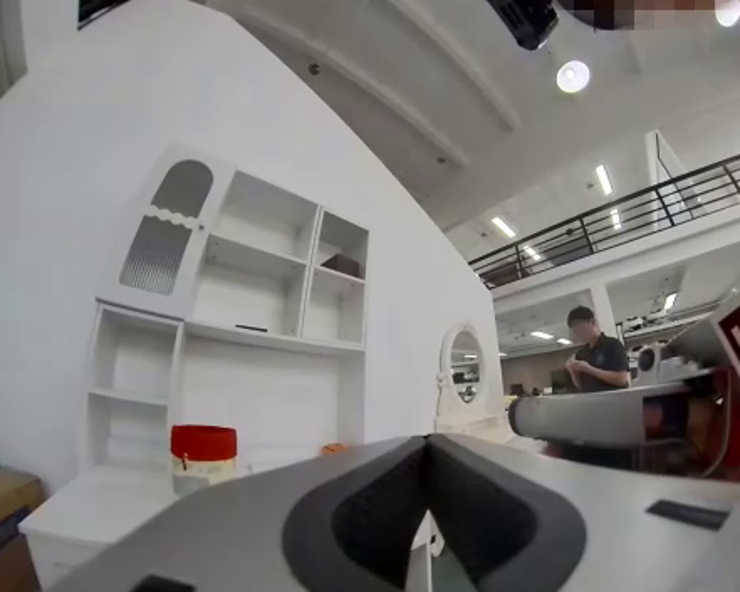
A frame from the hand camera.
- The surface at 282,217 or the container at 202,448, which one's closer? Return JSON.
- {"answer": "container at 202,448"}
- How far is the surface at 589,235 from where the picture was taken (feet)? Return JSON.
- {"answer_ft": 9.1}
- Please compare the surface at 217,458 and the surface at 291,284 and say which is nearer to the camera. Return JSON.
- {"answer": "surface at 217,458"}
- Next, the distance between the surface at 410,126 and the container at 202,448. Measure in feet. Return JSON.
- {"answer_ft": 14.0}
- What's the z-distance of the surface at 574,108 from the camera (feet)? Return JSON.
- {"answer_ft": 8.7}
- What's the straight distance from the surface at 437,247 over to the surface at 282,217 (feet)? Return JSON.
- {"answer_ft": 4.0}
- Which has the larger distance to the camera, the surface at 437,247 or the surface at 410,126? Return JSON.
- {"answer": "surface at 410,126"}
